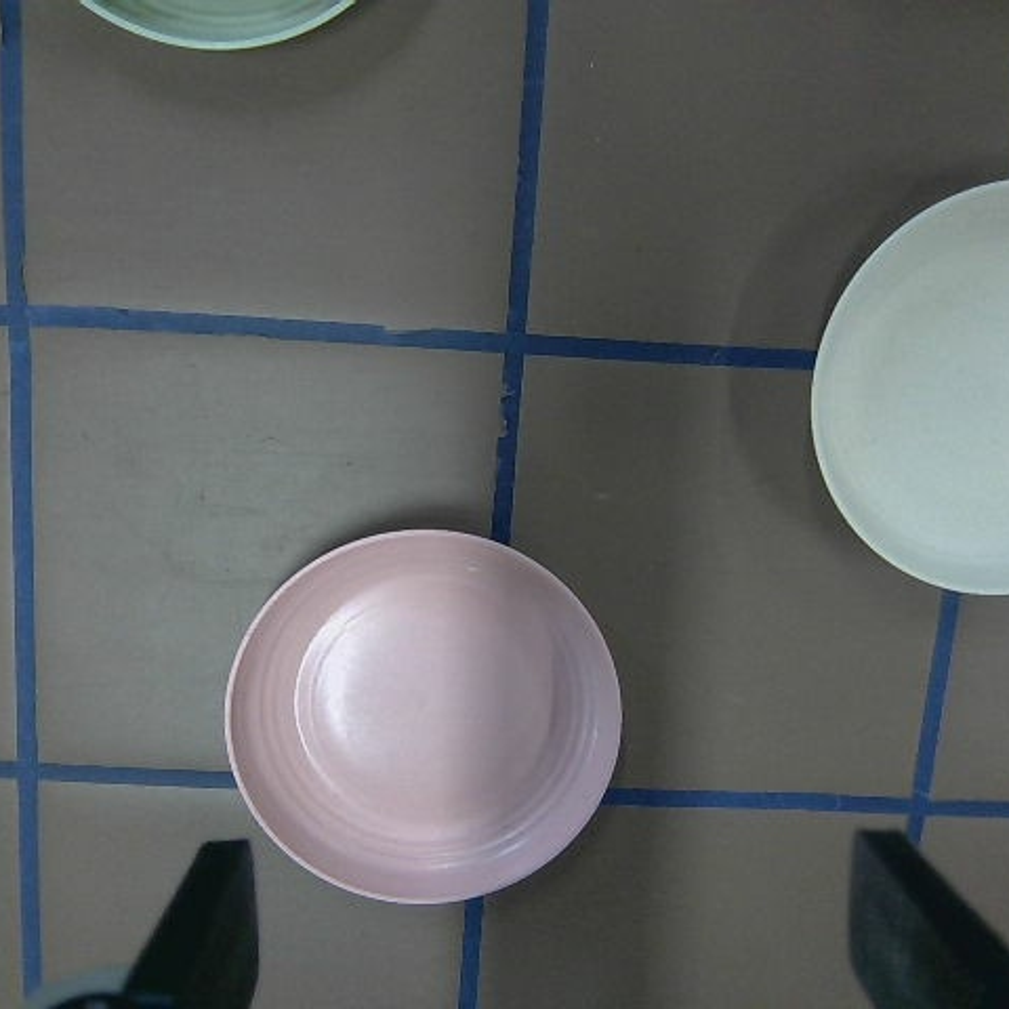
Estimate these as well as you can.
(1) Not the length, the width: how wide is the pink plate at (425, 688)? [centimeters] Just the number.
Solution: 20.4
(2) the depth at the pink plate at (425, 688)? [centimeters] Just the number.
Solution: 51.9
